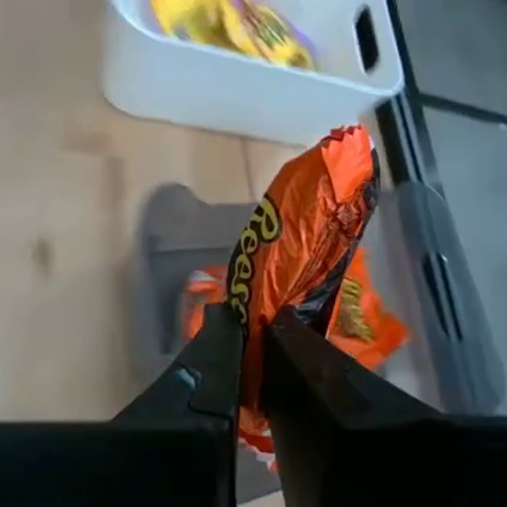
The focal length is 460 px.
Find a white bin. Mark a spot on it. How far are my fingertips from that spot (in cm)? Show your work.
Where the fingertips would meet: at (258, 328), depth ≈ 10.9 cm
White bin: at (178, 82), depth ≈ 27.3 cm
Ahead = object depth − fingertip depth = 27.3 − 10.9 = 16.4 cm
Right of the fingertips ≈ -3.2 cm
Down from the fingertips ≈ -11.8 cm
Total distance = √(ahead² + right² + down²) = √(16.4² + (-3.2)² + (-11.8)²) = 20.5 cm
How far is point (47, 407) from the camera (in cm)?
23.5
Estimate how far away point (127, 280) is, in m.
0.272
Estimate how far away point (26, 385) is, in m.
0.235
